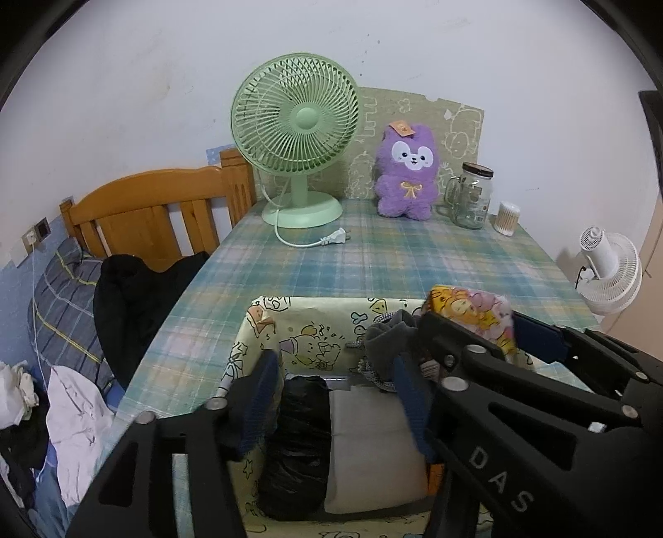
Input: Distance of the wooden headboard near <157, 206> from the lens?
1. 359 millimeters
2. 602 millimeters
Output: 2
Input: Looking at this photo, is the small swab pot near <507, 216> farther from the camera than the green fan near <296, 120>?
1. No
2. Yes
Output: 2
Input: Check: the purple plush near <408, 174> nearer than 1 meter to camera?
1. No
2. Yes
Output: 2
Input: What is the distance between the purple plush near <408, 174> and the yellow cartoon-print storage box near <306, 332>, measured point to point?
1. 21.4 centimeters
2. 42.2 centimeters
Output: 2
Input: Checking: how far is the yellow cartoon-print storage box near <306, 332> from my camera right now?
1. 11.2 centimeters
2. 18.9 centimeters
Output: 2
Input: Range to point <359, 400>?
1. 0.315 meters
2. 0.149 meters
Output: 2
